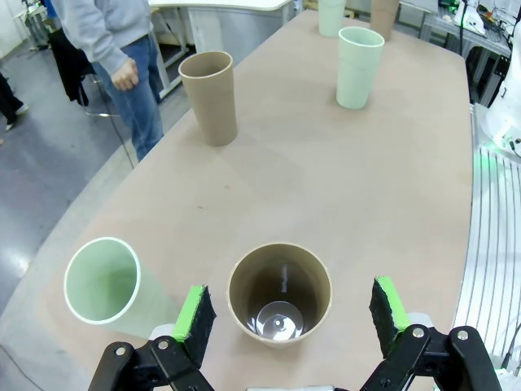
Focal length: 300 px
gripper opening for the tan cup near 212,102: 7.3cm.
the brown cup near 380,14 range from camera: 70.1cm.
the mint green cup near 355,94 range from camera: 55.3cm.
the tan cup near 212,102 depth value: 45.5cm.
